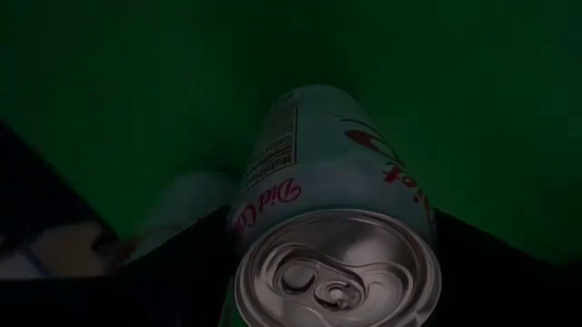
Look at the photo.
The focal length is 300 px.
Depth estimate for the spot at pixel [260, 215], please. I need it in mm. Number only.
72
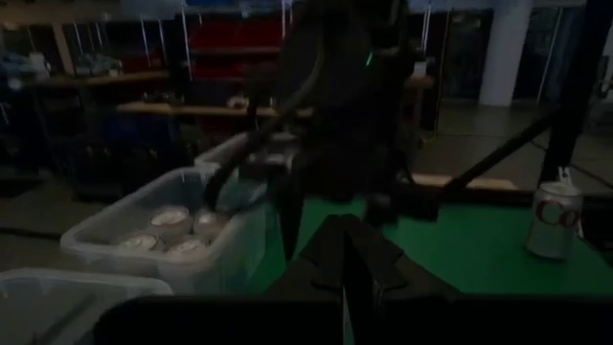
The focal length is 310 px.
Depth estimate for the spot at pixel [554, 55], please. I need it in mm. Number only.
4692
